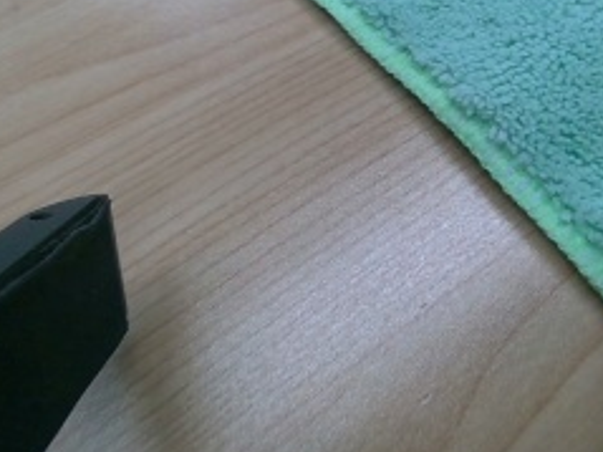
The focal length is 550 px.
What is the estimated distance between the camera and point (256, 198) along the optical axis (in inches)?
4.41

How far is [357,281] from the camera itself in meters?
0.10

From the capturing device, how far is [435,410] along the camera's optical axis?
9.1 centimetres

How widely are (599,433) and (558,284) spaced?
0.03m

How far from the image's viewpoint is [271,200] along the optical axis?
0.11m

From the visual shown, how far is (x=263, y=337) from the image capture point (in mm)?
100

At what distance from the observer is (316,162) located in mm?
114

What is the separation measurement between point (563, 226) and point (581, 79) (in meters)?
0.04

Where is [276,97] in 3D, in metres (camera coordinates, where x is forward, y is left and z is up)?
(0.122, 0.005, 0.028)

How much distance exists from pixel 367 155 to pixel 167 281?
4.7 centimetres

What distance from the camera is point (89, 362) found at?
3.14 inches

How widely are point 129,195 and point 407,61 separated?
0.07 meters

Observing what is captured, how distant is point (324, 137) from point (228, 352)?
0.05 metres

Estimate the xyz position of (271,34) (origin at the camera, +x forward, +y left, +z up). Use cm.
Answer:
(12.9, 0.7, 4.5)

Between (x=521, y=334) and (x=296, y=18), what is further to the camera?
(x=296, y=18)

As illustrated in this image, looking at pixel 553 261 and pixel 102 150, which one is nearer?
pixel 553 261

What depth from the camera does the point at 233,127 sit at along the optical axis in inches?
4.71

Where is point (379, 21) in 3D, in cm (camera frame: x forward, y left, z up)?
(12.5, -1.8, 4.7)

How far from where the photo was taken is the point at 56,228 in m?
0.07

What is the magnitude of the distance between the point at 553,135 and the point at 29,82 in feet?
0.39

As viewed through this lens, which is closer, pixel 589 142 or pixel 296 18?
pixel 589 142
